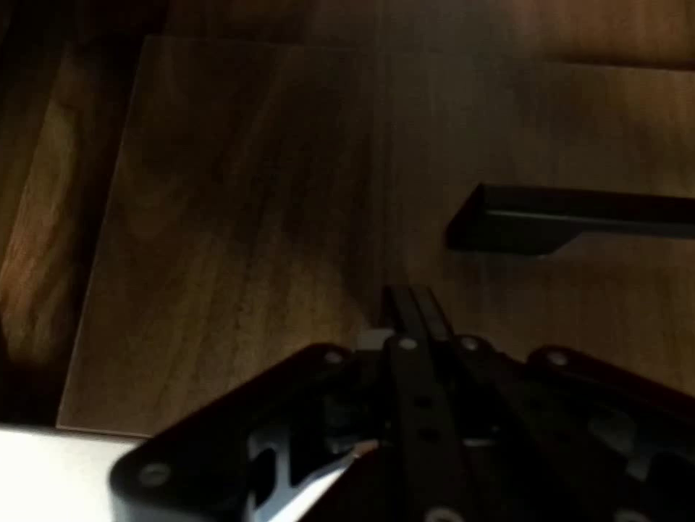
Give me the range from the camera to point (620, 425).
Its depth is about 11.1cm.
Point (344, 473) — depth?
About 8.9cm.
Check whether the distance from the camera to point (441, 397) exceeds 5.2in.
No
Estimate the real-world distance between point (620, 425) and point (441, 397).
Around 3.9cm, point to point.
